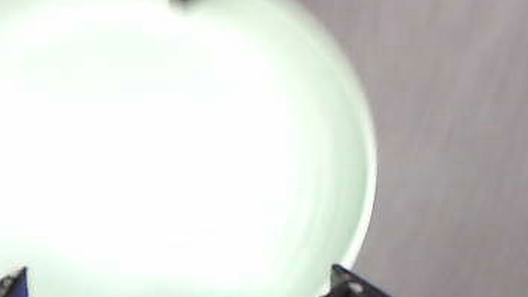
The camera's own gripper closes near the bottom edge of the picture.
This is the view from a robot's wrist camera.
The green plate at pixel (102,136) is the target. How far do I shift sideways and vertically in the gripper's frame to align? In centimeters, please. left 3.6 cm, then down 3.2 cm
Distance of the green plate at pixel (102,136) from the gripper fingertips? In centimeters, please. 19.2 cm
